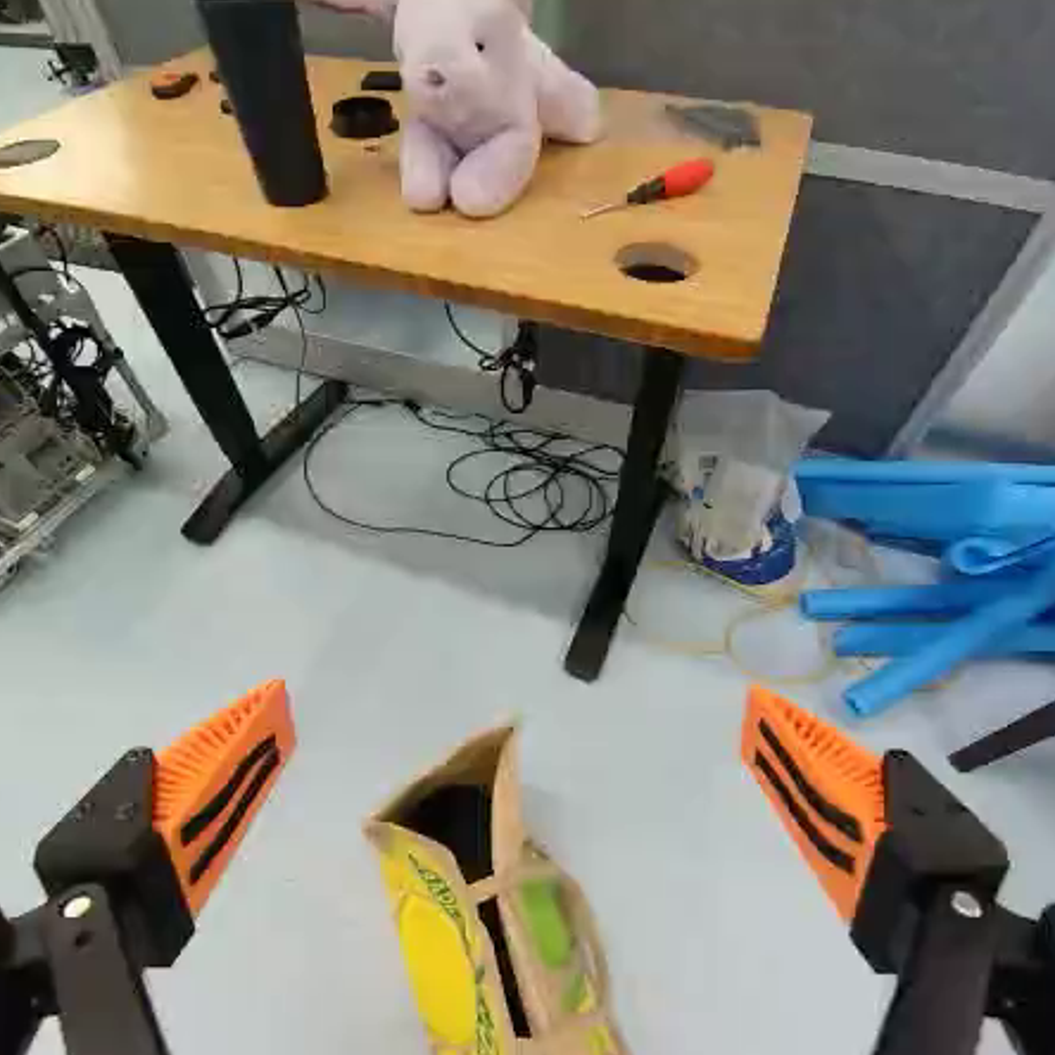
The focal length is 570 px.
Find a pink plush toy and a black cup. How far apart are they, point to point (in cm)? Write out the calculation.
Pink plush toy: at (464, 93), depth: about 52.4 cm
Black cup: at (262, 100), depth: about 47.8 cm
Difference in the image plane: about 17.3 cm
Depth difference = 52.4 - 47.8 = 4.6 cm
Distance = sqrt(difference in the image plane^2 + depth difference^2) = sqrt(17.3^2 + 4.6^2) = 17.9 cm
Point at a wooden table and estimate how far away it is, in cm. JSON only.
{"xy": [141, 181], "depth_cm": 60.2}
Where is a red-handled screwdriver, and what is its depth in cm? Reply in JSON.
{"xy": [666, 181], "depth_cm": 61.9}
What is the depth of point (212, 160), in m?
0.632
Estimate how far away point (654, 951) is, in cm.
78.6
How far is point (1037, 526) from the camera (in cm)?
72.6
